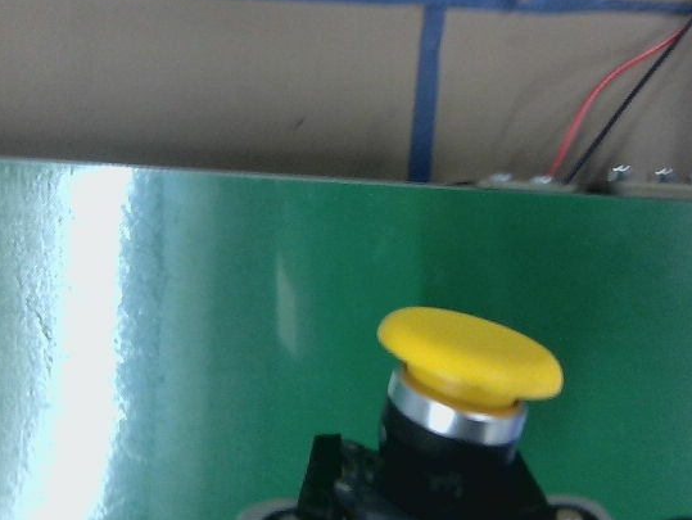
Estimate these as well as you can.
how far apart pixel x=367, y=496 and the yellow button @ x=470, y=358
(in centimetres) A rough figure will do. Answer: 4 cm.
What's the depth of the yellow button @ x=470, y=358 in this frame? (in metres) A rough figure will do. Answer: 0.13 m.
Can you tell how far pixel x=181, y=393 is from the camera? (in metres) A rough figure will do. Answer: 0.21 m.
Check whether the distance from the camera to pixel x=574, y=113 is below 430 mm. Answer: Yes.
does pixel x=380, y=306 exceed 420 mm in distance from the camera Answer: No.
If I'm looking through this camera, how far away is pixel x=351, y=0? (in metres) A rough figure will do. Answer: 0.26 m.
